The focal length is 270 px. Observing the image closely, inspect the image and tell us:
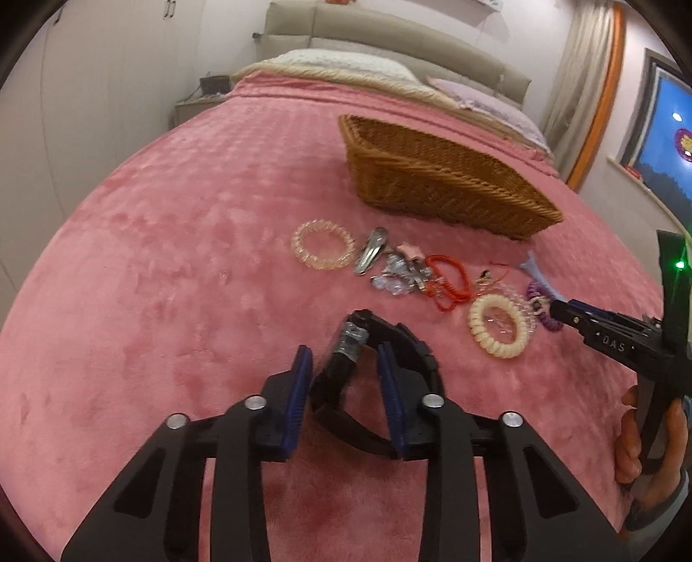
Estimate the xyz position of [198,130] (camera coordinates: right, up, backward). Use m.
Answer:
(-0.272, 0.289, -0.375)

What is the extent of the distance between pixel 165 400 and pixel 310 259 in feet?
0.423

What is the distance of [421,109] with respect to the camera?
92.6 centimetres

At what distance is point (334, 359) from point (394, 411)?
0.103 feet

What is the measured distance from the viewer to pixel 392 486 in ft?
0.315

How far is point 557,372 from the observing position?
0.157 metres

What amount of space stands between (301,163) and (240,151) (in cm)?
9.2

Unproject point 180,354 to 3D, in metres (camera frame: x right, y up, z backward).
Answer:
(-0.088, -0.037, -0.120)

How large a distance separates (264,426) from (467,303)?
6.68 inches

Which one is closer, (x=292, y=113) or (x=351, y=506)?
(x=351, y=506)

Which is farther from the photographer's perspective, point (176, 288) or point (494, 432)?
point (176, 288)

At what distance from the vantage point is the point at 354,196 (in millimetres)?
266

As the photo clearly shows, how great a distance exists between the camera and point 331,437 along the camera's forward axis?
10.9 cm

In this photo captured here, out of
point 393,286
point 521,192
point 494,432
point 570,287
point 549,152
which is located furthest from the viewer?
point 549,152

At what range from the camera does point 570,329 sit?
195 millimetres

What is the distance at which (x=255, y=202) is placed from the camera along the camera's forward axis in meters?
0.227

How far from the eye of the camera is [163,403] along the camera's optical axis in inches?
3.89
